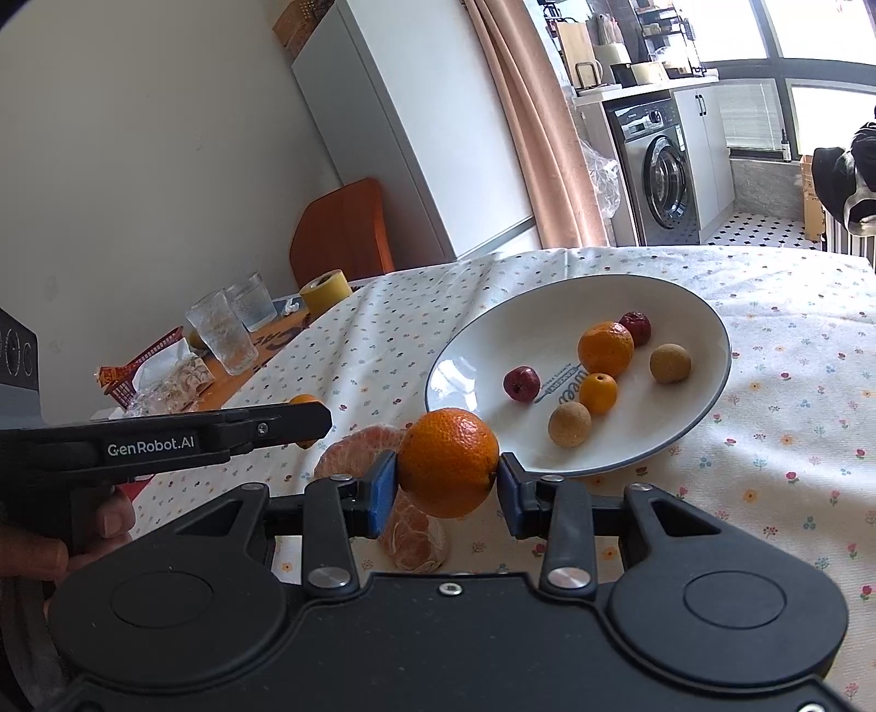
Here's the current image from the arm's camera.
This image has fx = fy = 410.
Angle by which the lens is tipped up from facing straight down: 61°
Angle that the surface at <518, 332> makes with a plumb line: 50°
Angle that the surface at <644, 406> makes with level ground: 4°
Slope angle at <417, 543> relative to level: 31°
